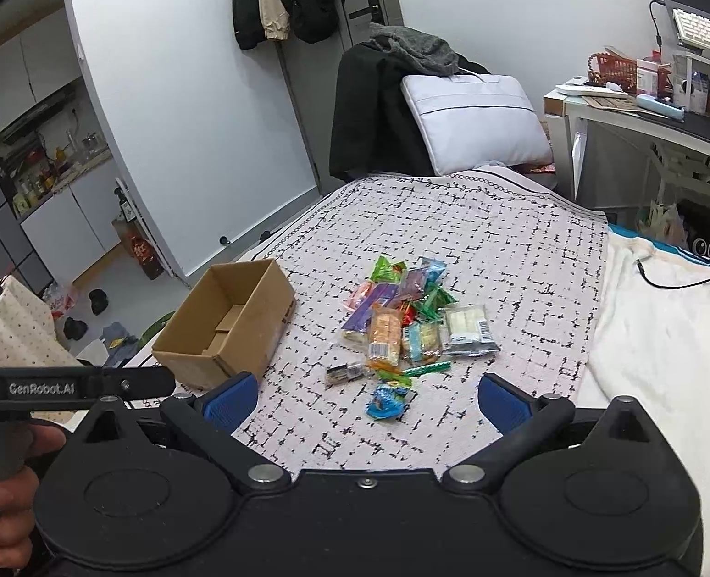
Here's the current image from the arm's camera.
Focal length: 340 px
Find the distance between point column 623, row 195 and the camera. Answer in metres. 0.786 m
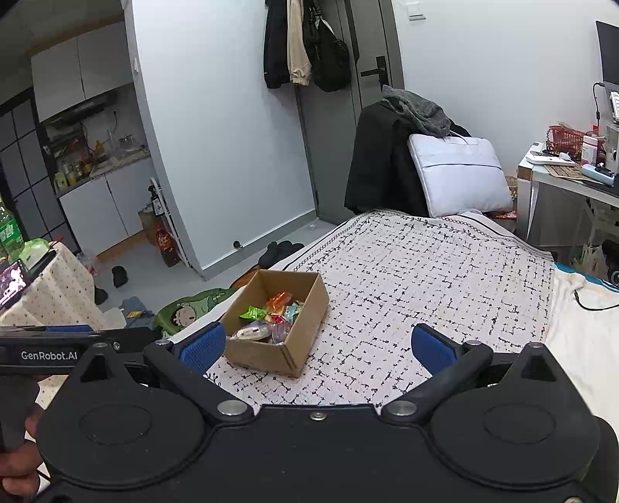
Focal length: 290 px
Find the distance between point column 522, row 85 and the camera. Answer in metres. 0.718 m
